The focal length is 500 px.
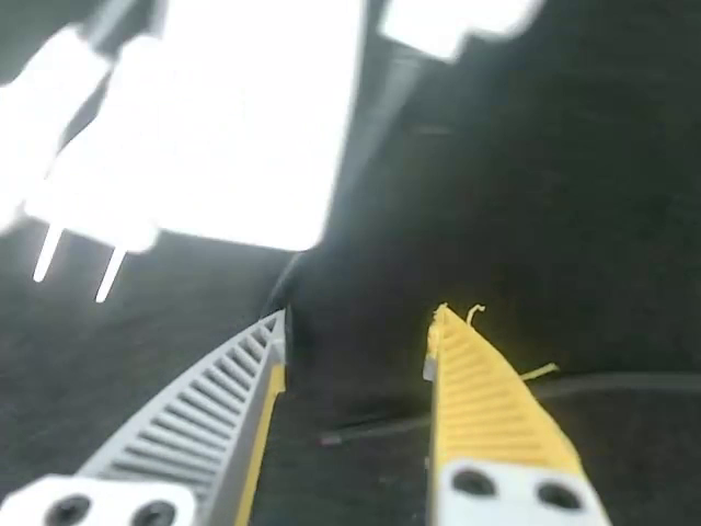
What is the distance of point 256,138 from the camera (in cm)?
12.9

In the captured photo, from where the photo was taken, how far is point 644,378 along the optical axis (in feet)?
0.49

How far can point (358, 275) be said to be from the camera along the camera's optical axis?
0.460 ft

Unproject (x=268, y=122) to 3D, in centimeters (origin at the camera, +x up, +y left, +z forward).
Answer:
(3.4, 1.8, 12.8)

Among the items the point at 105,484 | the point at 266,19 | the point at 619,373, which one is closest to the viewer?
the point at 105,484

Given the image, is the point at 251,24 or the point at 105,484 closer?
the point at 105,484

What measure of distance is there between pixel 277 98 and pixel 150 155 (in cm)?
3.6

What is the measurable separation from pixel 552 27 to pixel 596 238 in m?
0.06

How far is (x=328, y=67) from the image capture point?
0.410ft

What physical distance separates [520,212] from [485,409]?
0.210 ft

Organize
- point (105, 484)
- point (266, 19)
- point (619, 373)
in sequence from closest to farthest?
point (105, 484)
point (266, 19)
point (619, 373)

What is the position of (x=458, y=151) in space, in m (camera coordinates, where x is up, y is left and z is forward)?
(0.027, -0.032, 0.131)

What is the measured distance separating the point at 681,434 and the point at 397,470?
90 mm

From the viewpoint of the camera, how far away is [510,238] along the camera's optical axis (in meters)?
0.14

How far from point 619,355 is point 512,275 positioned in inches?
1.65

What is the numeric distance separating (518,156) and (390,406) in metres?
0.08

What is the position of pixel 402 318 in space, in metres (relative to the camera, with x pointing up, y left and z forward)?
(-0.018, -0.019, 0.144)

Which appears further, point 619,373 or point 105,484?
point 619,373

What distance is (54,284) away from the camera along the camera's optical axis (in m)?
0.14

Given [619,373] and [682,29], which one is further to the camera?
[619,373]

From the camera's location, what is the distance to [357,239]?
13.7 cm

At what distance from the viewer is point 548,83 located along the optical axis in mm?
127

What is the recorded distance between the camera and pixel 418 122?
12.9 cm
